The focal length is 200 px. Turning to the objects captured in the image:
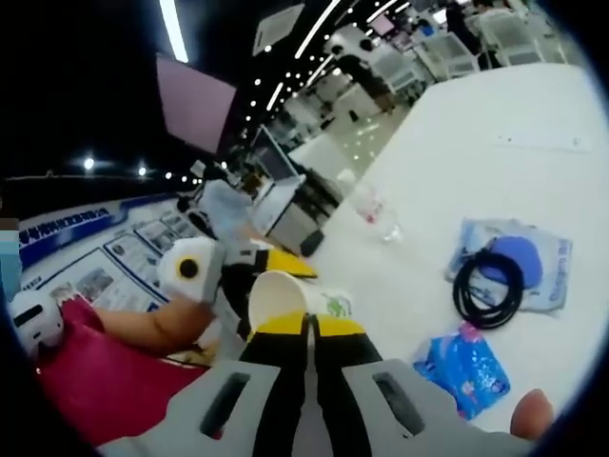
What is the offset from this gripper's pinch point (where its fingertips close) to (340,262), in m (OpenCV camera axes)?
(0.069, 0.039, 0.376)

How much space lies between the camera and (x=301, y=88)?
164.64 inches

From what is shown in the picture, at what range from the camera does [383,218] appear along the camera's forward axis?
0.385 metres

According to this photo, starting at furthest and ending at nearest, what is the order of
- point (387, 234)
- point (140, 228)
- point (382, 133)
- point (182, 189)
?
point (182, 189) → point (382, 133) → point (140, 228) → point (387, 234)

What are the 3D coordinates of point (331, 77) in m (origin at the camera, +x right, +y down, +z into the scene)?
(0.547, -3.512, 3.857)

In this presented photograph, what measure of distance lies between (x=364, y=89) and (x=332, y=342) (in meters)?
3.820

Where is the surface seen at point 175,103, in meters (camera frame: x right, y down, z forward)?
(-0.540, -0.494, 0.575)

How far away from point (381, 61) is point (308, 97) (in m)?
2.783

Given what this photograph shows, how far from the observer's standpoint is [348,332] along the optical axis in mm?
84

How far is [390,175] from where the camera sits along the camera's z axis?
0.577 m

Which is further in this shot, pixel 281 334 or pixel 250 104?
pixel 250 104

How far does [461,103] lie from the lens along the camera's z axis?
0.473 m

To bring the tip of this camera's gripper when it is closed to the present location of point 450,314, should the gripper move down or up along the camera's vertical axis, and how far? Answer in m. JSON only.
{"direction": "down", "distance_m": 0.074}

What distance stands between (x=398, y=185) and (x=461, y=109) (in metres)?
0.406

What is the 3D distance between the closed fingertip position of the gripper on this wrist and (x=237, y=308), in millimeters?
117

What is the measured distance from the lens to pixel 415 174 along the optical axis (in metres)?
0.482

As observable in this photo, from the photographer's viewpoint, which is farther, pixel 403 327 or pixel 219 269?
pixel 403 327

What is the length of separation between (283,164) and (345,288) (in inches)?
20.52

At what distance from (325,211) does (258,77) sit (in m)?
4.081

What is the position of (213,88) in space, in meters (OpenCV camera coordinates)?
(-0.299, -0.432, 0.477)

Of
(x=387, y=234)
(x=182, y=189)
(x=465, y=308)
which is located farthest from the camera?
(x=182, y=189)

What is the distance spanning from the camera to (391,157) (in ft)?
2.113

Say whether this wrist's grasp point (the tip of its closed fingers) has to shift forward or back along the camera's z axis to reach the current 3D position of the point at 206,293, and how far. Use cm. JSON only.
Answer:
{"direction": "forward", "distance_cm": 7.9}

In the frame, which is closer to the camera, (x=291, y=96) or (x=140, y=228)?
(x=140, y=228)

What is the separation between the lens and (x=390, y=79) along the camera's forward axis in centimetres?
205.2

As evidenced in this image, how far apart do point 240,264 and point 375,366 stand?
0.186 metres

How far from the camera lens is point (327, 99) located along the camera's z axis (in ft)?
13.995
